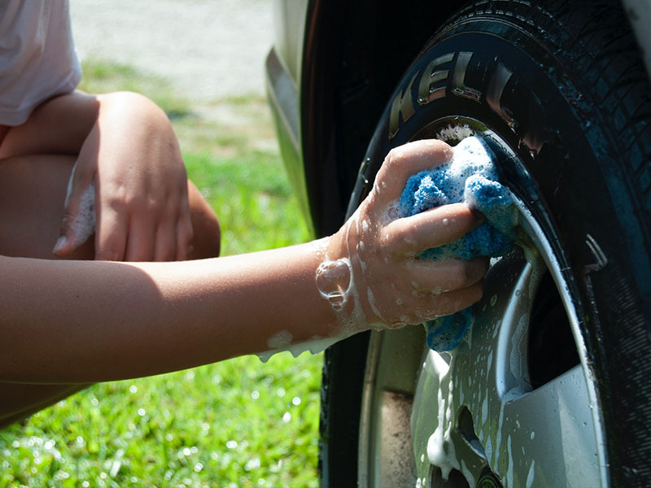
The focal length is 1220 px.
camera-to-blue sponge distance:
28 in
